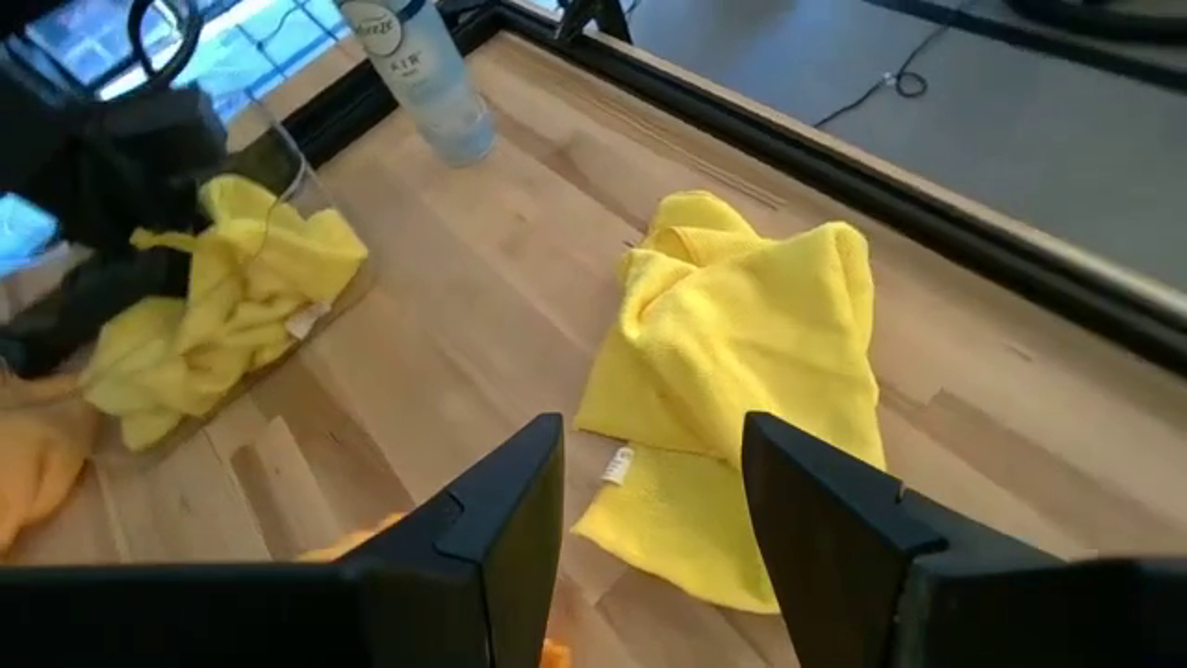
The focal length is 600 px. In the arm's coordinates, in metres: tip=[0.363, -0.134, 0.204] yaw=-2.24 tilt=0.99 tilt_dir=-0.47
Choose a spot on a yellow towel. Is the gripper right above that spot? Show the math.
Yellow towel: at (739, 333)
Where the gripper would land: (757, 626)
Gap right in the image ≈ 0.011 m, ignoring height (the point only appears left of the landing spot because of the viewpoint)
Gap up in the image ≈ 0.136 m
Image right, in the arm's axes = (cos(yaw), sin(yaw)) = (cos(-2.24), sin(-2.24)) = (-0.620, -0.784)
Image up, in the arm's axes = (-sin(yaw), cos(yaw)) = (0.784, -0.620)
Move = gap right · image right + gap up · image up = 0.011 · (-0.620, -0.784) + 0.136 · (0.784, -0.620) = (0.100, -0.093) m
New position = tip + move = (0.363, -0.134) + (0.100, -0.093) = (0.463, -0.227) m
Distance to move = √(0.100² + (-0.093)²) = 0.137 m
Lined up (within 0.02 m)? 0.137 ≥ 0.02, so no
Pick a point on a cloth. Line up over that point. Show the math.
Cloth: at (279, 260)
Where the gripper would land: (757, 626)
Gap right in the image ≈ -0.272 m
Gap up in the image ≈ 0.215 m
Image right, in the arm's axes = (cos(yaw), sin(yaw)) = (cos(-2.24), sin(-2.24)) = (-0.620, -0.784)
Image up, in the arm's axes = (-sin(yaw), cos(yaw)) = (0.784, -0.620)
Move = gap right · image right + gap up · image up = -0.272 · (-0.620, -0.784) + 0.215 · (0.784, -0.620) = (0.337, 0.080) m
New position = tip + move = (0.363, -0.134) + (0.337, 0.080) = (0.700, -0.054) m
Distance to move = √(0.337² + 0.080²) = 0.346 m
Lined up to begin with (within 0.02 m)? 0.346 ≥ 0.02, so no
